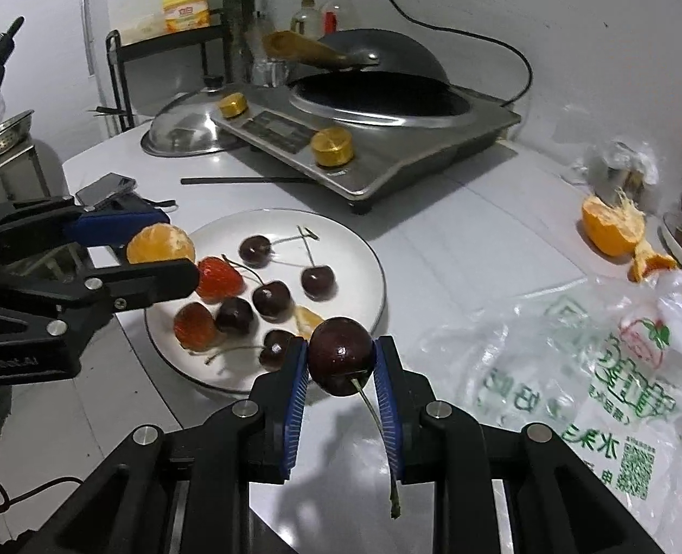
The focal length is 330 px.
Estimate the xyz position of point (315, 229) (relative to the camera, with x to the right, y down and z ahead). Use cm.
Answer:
(-2.3, -4.3, 30.1)

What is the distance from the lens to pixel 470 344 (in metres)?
0.238

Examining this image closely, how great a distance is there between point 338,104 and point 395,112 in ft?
0.231

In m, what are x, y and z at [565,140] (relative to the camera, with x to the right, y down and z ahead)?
(0.429, -0.252, 0.491)

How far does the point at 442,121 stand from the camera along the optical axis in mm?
357

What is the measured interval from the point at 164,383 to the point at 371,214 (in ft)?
0.883

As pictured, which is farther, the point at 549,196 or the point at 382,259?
the point at 549,196

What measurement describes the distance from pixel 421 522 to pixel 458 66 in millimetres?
730

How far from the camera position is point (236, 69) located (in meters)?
0.894

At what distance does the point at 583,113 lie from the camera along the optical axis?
436 millimetres

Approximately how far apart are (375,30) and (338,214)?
35.1 cm

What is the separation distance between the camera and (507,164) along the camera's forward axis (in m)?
0.484

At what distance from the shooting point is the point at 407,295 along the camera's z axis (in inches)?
11.04

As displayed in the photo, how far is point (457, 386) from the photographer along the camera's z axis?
0.217 m

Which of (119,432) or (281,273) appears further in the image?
(119,432)

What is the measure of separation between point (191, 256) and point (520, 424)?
232 mm

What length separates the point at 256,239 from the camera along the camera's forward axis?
0.283 meters

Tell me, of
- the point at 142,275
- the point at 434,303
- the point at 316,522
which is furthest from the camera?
the point at 434,303

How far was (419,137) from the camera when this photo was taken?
33.3 cm

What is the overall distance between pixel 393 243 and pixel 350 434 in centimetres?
19.4

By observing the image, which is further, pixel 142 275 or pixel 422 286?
pixel 422 286

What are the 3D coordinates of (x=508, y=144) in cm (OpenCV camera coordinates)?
(32.5, -25.2, 55.2)

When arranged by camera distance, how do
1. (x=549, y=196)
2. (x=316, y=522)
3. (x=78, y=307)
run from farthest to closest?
(x=549, y=196)
(x=316, y=522)
(x=78, y=307)
